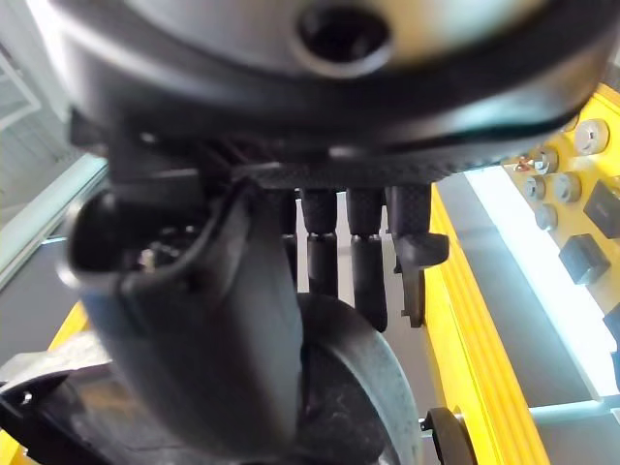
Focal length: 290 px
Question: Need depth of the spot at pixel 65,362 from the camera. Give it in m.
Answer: Somewhere near 0.100 m.

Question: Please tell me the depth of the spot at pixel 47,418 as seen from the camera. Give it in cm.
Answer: The depth is 10.1 cm.

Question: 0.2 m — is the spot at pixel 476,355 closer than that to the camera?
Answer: No.

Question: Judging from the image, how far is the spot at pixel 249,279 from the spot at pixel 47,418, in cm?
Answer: Just about 10.9 cm.

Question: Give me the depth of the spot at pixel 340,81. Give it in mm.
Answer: 45 mm from the camera.

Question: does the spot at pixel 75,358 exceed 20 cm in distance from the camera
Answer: No.

